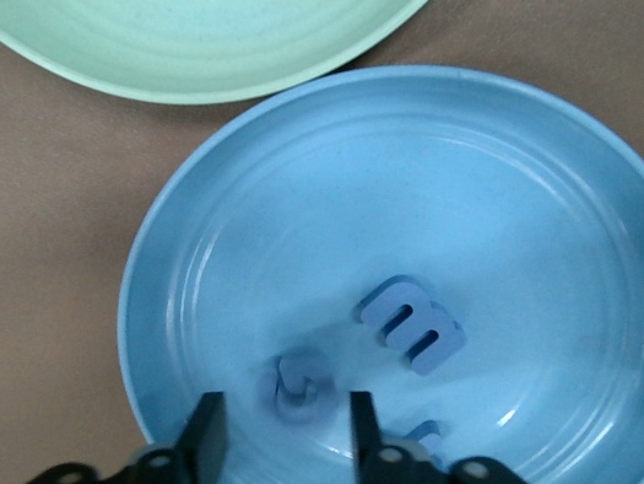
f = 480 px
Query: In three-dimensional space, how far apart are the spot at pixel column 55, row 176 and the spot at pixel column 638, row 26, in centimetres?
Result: 21.5 centimetres
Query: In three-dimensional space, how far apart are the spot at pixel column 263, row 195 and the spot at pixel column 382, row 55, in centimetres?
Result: 6.4 centimetres
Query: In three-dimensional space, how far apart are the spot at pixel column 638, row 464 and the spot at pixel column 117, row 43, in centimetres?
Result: 23.2 centimetres
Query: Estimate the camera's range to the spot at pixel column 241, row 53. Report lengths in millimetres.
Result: 154 millimetres
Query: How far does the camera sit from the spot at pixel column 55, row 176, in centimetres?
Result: 18.5 centimetres
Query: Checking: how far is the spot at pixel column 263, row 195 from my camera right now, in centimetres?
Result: 17.3 centimetres
